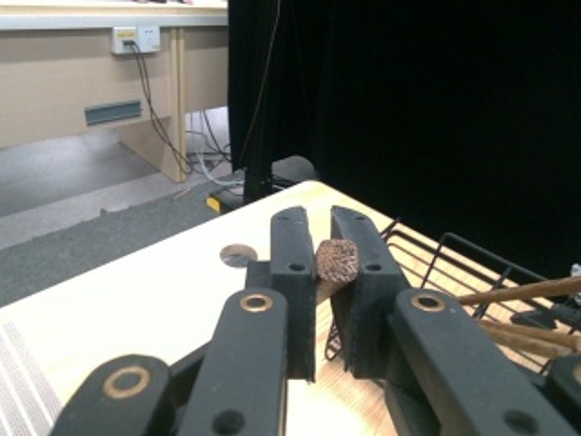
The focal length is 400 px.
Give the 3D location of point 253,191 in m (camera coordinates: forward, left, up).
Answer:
(1.719, 0.164, 0.115)

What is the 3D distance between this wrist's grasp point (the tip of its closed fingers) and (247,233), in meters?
0.447

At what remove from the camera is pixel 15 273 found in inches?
47.90

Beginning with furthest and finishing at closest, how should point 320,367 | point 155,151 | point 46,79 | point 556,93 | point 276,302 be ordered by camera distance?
point 155,151 → point 46,79 → point 556,93 → point 320,367 → point 276,302

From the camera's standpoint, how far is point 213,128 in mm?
2044

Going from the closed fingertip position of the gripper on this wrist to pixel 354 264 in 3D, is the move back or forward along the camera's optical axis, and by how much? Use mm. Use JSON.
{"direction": "back", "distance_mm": 30}

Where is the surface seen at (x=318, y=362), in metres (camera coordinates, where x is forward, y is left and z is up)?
(0.392, -0.028, -0.143)

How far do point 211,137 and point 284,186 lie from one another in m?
0.532

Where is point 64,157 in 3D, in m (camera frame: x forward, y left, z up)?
(1.904, 1.121, 0.301)

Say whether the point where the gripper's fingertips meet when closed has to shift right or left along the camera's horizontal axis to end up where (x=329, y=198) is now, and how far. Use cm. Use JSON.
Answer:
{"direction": "right", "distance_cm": 6.0}

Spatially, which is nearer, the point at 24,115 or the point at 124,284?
the point at 124,284

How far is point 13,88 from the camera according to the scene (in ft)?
3.896

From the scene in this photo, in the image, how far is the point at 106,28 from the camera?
129.1 centimetres

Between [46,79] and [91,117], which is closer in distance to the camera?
[46,79]

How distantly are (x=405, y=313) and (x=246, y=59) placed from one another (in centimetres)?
149.6

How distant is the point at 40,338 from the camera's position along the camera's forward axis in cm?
36.7

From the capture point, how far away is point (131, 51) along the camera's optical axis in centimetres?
137.8

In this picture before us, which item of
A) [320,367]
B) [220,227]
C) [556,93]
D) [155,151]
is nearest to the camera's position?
[320,367]

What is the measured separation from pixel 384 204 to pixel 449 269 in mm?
1002

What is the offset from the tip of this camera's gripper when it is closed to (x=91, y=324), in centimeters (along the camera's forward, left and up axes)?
(27.7, 20.7, -10.0)

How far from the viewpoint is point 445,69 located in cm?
121.7

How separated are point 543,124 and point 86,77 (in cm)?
142.6

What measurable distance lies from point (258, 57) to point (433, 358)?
1.503 m

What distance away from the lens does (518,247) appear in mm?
1226

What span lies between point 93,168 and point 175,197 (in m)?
0.474

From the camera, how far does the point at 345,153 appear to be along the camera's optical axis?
5.293 ft

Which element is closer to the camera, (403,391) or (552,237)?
(403,391)
